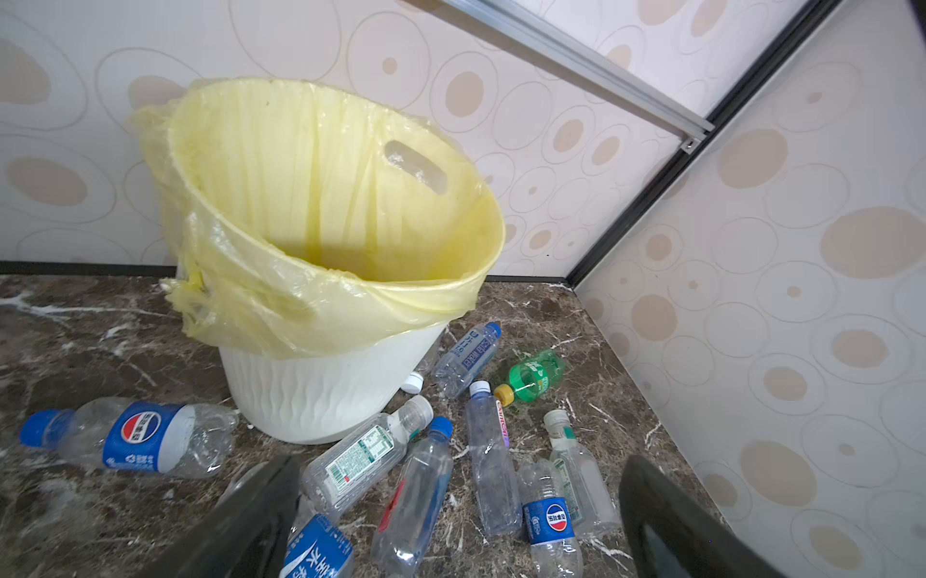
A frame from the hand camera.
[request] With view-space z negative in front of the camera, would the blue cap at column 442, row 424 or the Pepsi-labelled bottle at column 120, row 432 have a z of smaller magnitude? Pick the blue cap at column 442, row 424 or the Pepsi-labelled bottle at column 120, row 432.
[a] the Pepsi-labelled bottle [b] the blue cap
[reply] [a]
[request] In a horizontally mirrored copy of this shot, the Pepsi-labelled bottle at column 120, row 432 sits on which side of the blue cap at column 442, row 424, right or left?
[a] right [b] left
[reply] [a]
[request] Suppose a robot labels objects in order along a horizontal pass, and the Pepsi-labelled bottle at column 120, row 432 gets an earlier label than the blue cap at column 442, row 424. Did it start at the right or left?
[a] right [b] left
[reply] [b]
